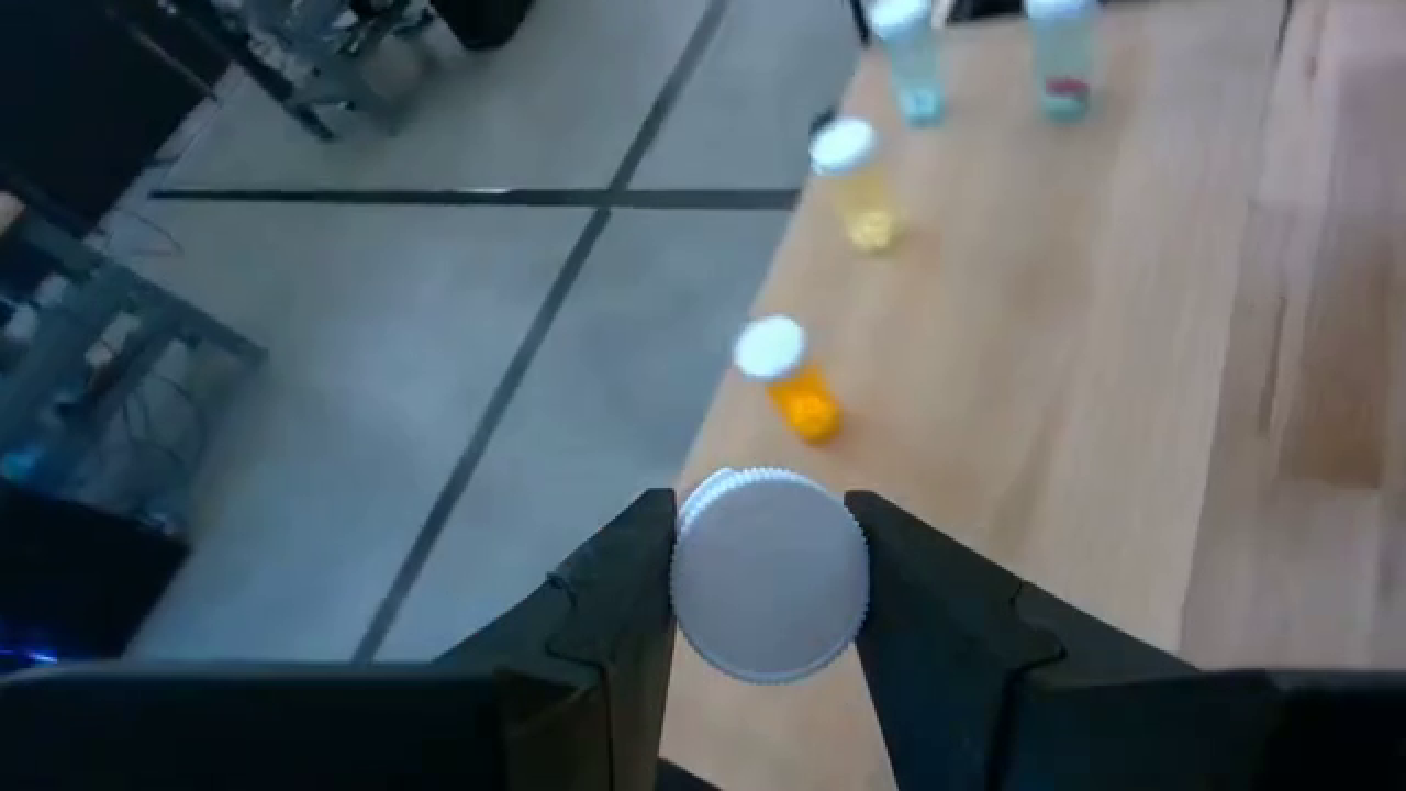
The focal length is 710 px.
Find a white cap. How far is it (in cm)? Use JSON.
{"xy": [846, 141], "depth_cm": 29.5}
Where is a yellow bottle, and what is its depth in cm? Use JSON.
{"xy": [770, 352], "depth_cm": 25.7}
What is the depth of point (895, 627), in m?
0.08
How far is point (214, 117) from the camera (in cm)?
411.9
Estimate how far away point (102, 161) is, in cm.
337.7
